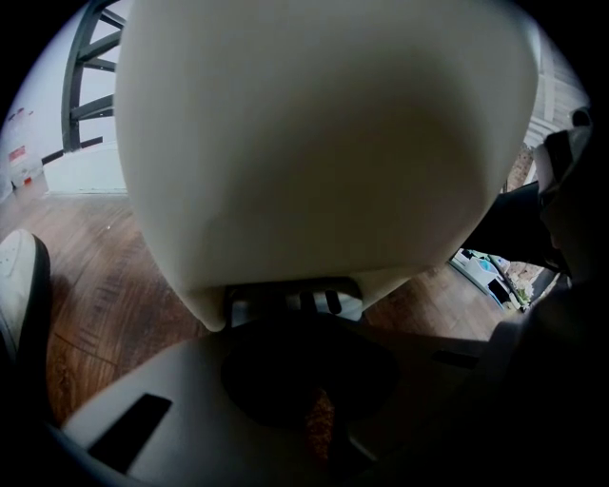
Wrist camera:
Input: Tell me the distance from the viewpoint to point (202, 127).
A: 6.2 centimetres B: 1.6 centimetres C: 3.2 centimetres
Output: A
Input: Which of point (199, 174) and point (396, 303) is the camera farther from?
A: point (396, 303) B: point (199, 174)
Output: A
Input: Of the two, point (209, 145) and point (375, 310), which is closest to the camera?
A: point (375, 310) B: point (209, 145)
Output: B
